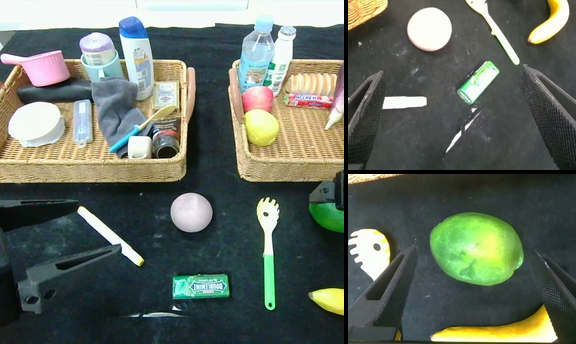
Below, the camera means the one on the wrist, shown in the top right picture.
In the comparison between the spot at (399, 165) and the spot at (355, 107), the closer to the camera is the spot at (355, 107).
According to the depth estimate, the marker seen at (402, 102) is 24.3 cm from the camera.
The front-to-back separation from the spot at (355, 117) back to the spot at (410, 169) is 16.0 cm.
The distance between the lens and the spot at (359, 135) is 7.2 cm.
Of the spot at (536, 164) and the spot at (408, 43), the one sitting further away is the spot at (536, 164).
